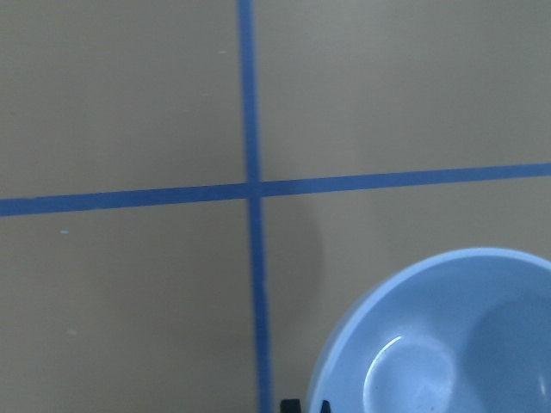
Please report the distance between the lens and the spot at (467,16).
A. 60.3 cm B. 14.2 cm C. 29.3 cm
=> C. 29.3 cm
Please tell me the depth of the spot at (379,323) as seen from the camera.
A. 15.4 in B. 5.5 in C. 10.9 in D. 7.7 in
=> D. 7.7 in
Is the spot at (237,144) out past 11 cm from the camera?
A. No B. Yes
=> B. Yes
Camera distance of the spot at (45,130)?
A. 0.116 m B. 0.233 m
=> B. 0.233 m
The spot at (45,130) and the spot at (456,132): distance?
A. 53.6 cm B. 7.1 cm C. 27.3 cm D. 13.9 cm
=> C. 27.3 cm
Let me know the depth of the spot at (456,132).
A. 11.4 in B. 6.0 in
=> A. 11.4 in
